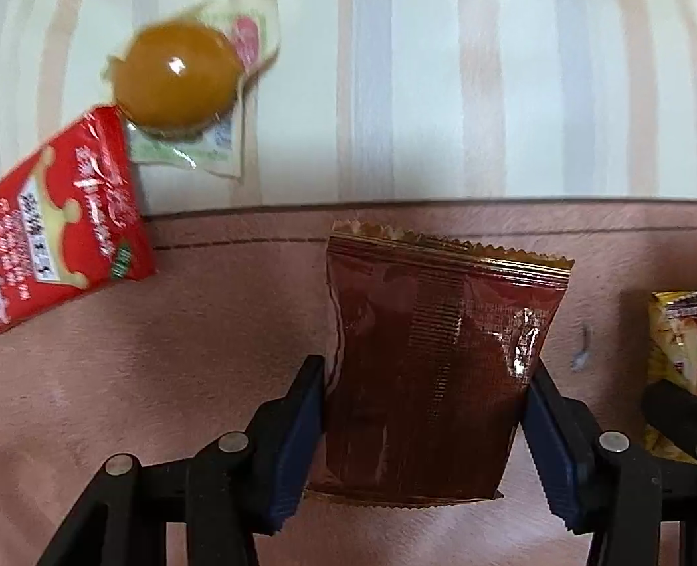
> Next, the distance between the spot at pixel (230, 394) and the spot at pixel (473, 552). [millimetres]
136mm.
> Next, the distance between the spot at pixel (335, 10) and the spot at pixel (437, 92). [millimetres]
46mm.
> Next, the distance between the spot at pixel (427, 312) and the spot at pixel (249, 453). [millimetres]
53mm.
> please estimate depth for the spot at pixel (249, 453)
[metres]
0.081m.
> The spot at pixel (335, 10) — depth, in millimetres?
115mm.
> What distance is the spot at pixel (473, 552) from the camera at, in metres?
0.160m.
